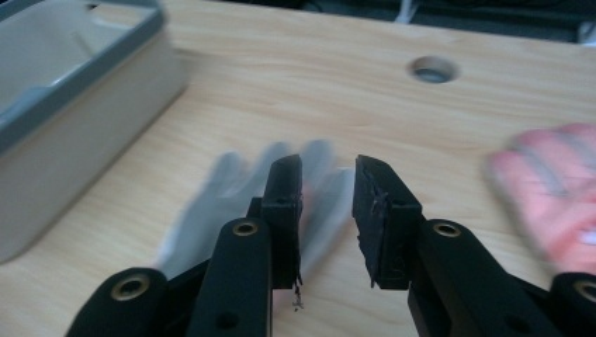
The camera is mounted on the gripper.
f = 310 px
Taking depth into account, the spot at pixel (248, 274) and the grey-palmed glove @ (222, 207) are 18 cm apart.
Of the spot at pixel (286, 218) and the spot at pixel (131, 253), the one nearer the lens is the spot at pixel (286, 218).
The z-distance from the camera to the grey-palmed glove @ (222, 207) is 23 cm.
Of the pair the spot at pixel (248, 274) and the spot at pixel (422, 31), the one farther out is the spot at pixel (422, 31).
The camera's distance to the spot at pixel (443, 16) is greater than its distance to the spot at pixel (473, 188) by 126 cm.
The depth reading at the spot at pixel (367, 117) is 29 cm.
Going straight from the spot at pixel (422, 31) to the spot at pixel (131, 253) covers 39 cm.
